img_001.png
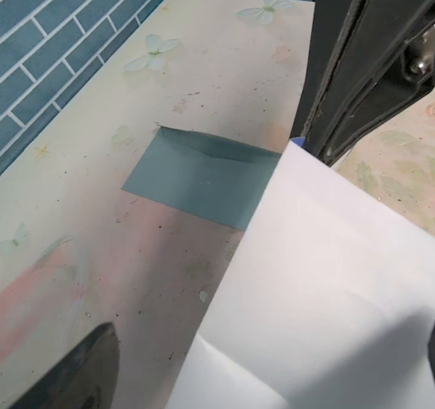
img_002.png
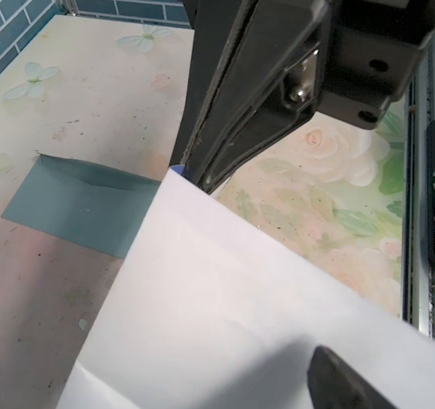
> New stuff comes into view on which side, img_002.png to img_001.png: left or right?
left
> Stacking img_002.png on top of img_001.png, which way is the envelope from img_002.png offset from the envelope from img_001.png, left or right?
left
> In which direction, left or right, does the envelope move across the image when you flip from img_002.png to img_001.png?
right
